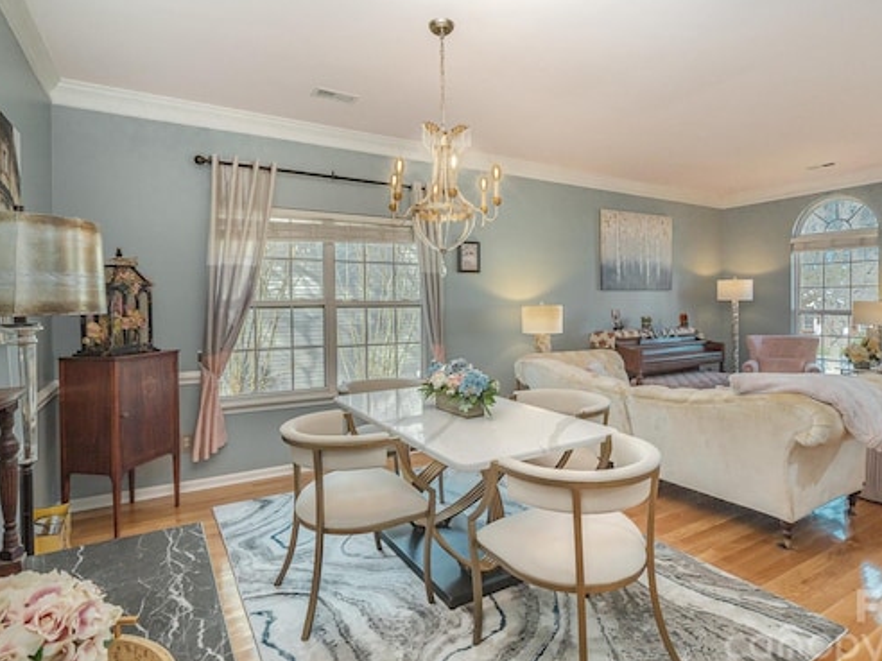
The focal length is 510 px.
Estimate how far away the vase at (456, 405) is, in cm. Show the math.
Opposite edges: (434, 399), (484, 415)
Physical span ≈ 27.1 cm
Span in the image = sqrt((484 - 434)^2 + (415 - 399)^2) = 52 px
Depth = focal length * physical span / span in the image = 510 * 27.1 / 52 = 265.8 cm
